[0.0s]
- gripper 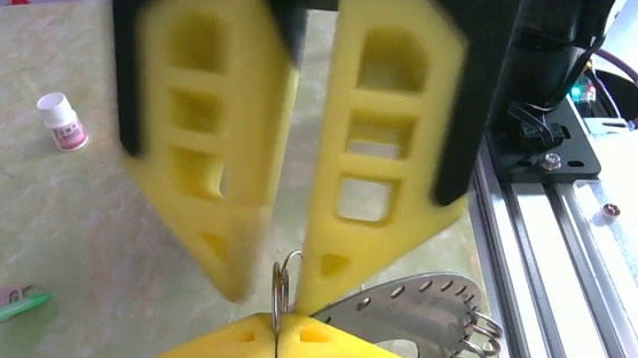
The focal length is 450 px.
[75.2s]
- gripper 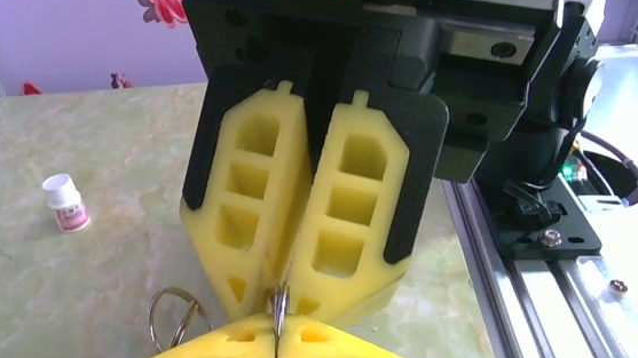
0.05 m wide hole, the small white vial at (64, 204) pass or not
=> Yes
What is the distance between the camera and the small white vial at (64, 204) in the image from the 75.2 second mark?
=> 0.409 m
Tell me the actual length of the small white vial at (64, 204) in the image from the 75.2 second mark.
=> 0.057 m
